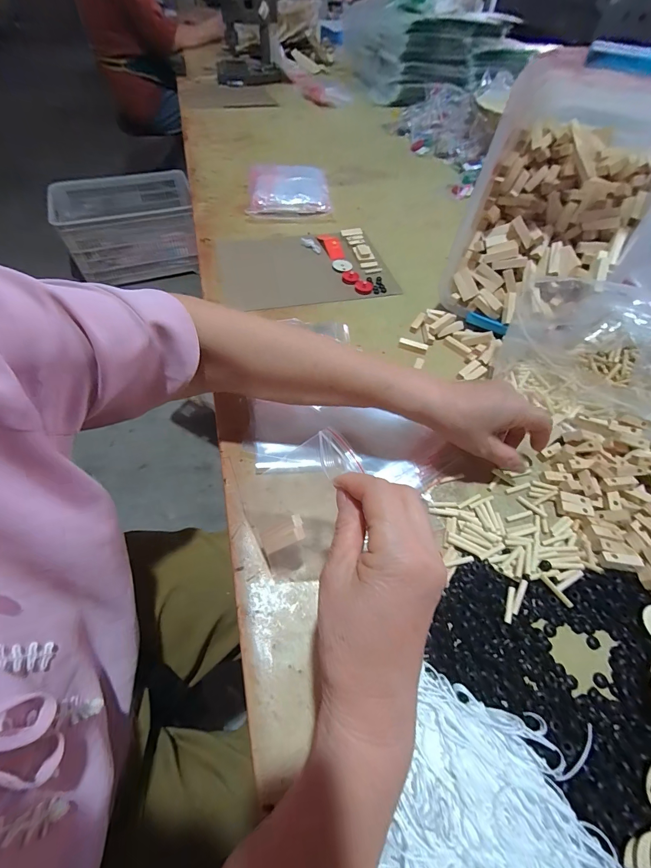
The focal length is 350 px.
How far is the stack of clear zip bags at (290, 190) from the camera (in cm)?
75.7
